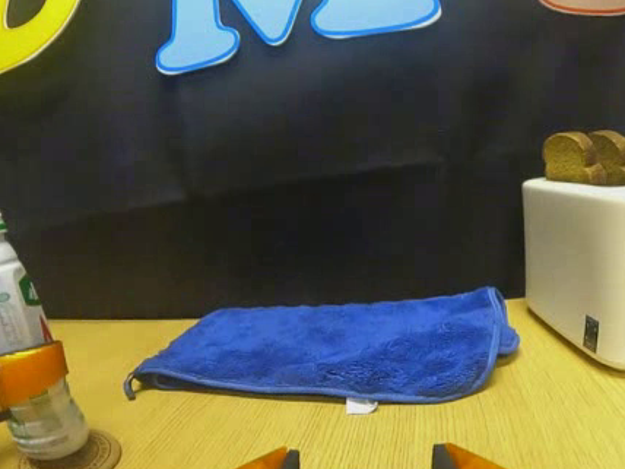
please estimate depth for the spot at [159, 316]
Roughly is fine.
About 26 inches.
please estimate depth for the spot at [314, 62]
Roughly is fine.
About 22 inches.
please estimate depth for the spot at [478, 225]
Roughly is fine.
About 22 inches.
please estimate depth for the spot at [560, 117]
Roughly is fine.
About 21 inches.
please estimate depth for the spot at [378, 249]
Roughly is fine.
About 23 inches.
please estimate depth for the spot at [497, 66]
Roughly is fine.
About 21 inches.
